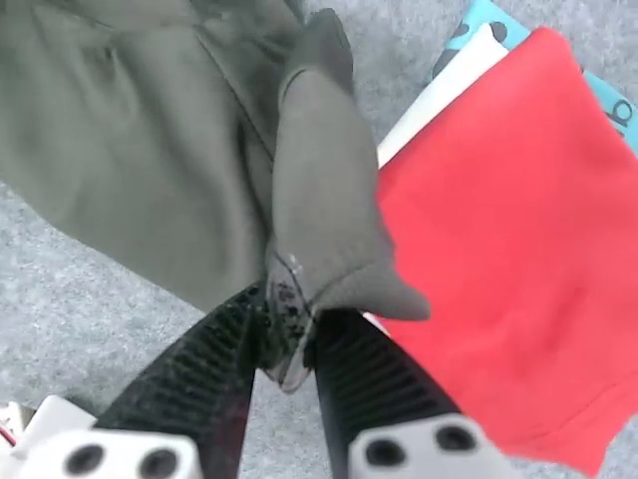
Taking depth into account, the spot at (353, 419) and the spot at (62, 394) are 23.4 centimeters apart.
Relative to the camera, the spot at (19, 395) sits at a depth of 25.2 centimeters.
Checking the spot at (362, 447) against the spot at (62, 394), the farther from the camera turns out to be the spot at (62, 394).
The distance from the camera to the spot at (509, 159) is 20.0 centimeters.
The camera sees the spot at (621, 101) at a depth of 22.8 centimeters.
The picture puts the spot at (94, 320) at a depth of 24.7 centimeters.
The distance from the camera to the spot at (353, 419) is 8.5 centimeters.
